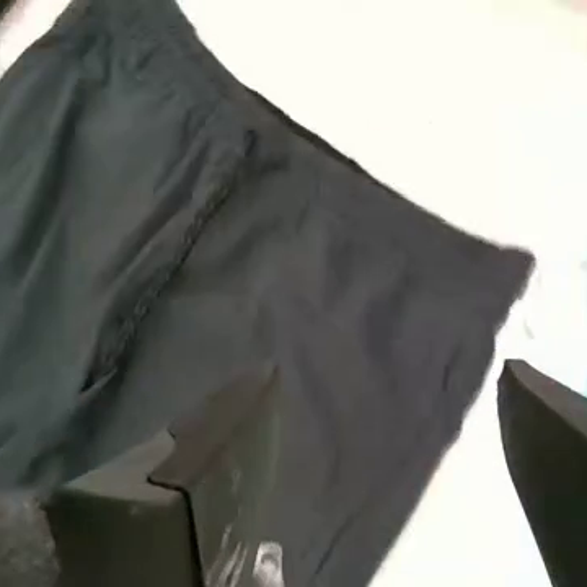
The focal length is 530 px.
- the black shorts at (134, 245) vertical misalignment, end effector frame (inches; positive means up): -2.0
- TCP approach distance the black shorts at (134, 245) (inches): 11.7
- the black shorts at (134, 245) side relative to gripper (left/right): left
